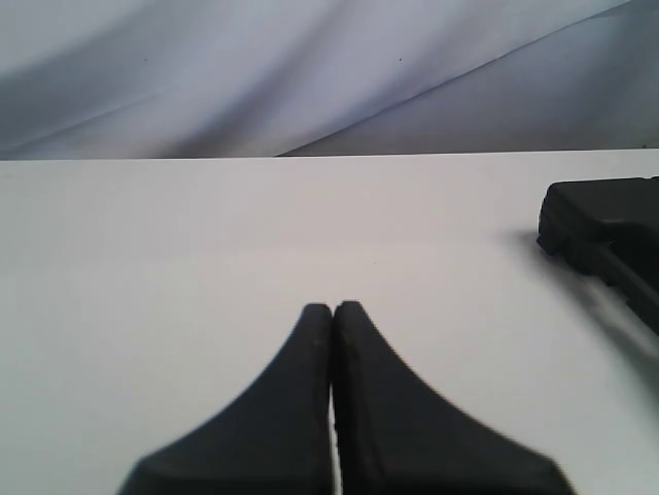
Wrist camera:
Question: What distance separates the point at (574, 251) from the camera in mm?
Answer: 461mm

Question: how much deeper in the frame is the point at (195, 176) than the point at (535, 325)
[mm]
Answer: 240mm

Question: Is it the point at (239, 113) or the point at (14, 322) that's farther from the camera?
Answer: The point at (239, 113)

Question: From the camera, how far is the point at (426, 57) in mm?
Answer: 935mm

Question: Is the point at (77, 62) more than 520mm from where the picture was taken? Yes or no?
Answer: Yes

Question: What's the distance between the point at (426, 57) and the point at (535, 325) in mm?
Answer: 654mm

